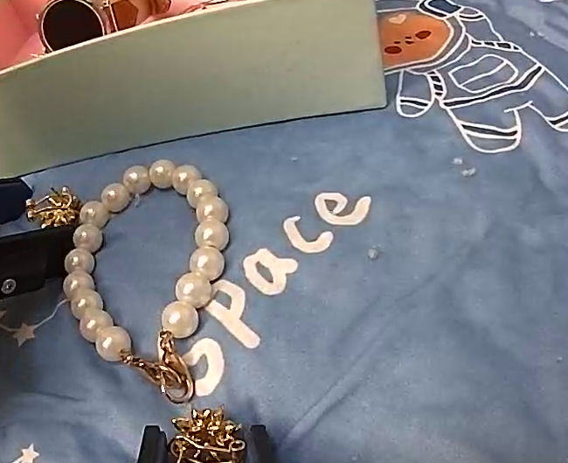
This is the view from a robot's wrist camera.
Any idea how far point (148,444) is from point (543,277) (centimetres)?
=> around 10.7 cm
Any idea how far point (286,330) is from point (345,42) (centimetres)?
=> around 9.3 cm
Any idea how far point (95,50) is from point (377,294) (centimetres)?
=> around 11.7 cm
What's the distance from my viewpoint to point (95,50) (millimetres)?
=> around 163 mm
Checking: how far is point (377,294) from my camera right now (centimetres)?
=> around 13.6 cm
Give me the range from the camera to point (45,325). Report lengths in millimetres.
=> around 148 mm
